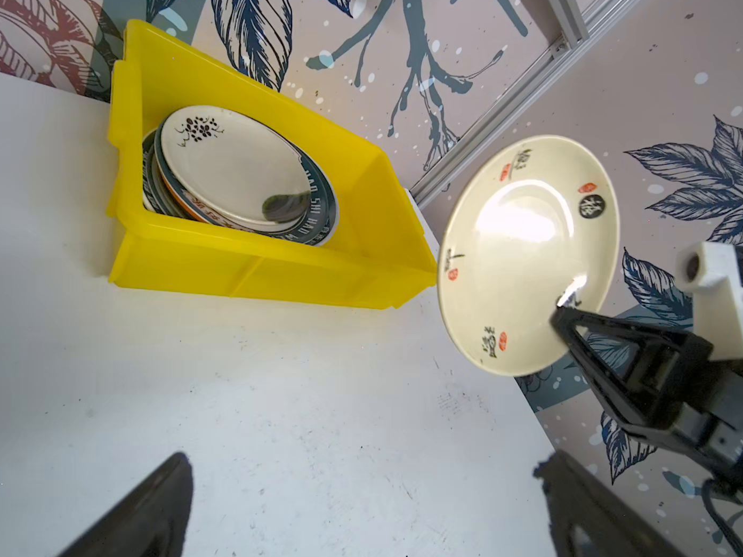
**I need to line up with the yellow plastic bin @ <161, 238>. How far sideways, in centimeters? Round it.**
left by 14 centimeters

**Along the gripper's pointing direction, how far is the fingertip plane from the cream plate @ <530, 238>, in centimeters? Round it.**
~18 centimeters

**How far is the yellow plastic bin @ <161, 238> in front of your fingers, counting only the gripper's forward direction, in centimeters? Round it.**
~17 centimeters

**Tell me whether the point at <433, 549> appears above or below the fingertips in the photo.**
below

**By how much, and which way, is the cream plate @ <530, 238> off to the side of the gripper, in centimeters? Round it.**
right by 12 centimeters

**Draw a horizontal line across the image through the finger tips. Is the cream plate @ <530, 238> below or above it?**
above

